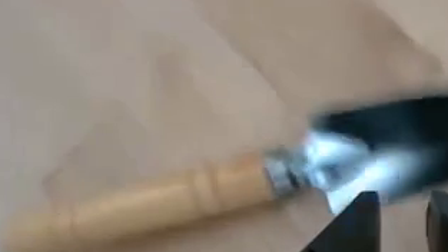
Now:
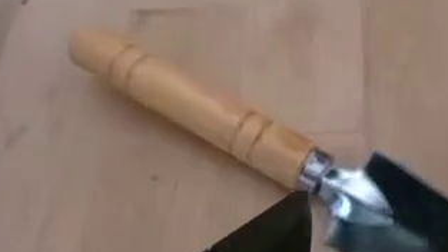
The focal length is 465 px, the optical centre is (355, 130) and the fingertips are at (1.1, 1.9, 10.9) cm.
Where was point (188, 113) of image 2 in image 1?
[145, 217]
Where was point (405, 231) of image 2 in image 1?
[384, 152]
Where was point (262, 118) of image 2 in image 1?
[203, 168]
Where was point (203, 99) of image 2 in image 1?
[145, 195]
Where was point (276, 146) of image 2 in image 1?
[235, 177]
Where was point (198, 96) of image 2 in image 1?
[139, 197]
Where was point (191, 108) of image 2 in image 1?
[142, 211]
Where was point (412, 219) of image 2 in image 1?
[382, 139]
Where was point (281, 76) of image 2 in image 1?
[191, 123]
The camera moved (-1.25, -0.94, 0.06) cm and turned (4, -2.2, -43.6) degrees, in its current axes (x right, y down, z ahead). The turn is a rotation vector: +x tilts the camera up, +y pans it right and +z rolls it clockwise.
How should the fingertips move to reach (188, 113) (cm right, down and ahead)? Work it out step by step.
In image 1: (145, 217)
Lens distortion: small
With the camera's turn undone = (145, 217) rotated by (-4, 2.2, 43.6) degrees = (150, 85)
Shift in x = 150 − 188 = -38 px
Pixels from centre = 150 − 355 = -205 px
Depth = (focal length × move right − pixels from centre × move ahead) / shift = (465 × (-1.25) − (-205) × 0.06) / (-38) = (-581.25 − (-12.3)) / (-38) = -568.95 / (-38) = 15.0 cm
Right of the camera = (x − centre x) × depth / focal length = (188 − 355) × 15.0 / 465 = -5.4 cm
Down from the camera = (y − centre y) × depth / focal length = (113 − 130) × 15.0 / 465 = -0.5 cm
Offset = (right, down, depth) − fingertips = (-5.4, -0.5, 15.0) − (1.1, 1.9, 10.9) = (-6.5, -2.4, 4.1) cm
If I closed now, would that point be between the fingertips? no
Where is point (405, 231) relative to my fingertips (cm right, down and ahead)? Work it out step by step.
In image 1: (384, 152)
Lens distortion: small
With the camera's turn undone = (384, 152) rotated by (-4, 2.2, 43.6) degrees = (365, 202)
Shift in x = 365 − 405 = -40 px
Pixels from centre = 365 − 355 = 10 px
Depth = (focal length × move right − pixels from centre × move ahead) / shift = (465 × (-1.25) − 10 × 0.06) / (-40) = (-581.25 − 0.6) / (-40) = -581.85 / (-40) = 14.5 cm
Right of the camera = (x − centre x) × depth / focal length = (405 − 355) × 14.5 / 465 = 1.6 cm
Down from the camera = (y − centre y) × depth / focal length = (231 − 130) × 14.5 / 465 = 3.1 cm
Offset = (right, down, depth) − fingertips = (1.6, 3.1, 14.5) − (1.1, 1.9, 10.9) = (0.5, 1.2, 3.6) cm
If I closed now, would that point be between the fingertips? no
